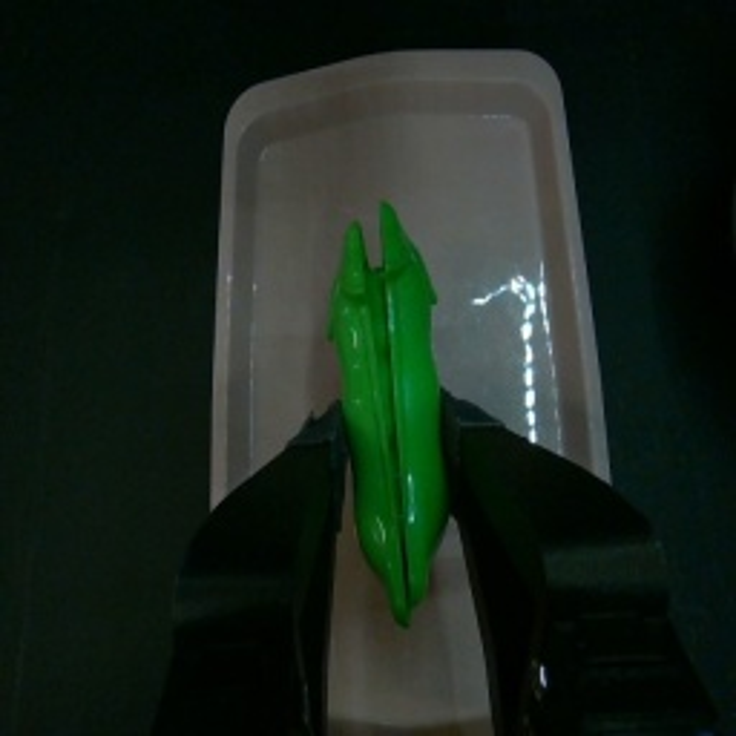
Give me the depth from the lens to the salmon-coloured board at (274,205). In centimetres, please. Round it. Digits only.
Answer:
19
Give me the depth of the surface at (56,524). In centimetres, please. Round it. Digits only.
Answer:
18
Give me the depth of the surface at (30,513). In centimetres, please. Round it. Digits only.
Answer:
18
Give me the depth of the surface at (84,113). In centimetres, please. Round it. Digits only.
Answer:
21
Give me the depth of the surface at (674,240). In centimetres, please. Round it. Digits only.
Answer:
18
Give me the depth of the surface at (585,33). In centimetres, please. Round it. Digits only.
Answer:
19
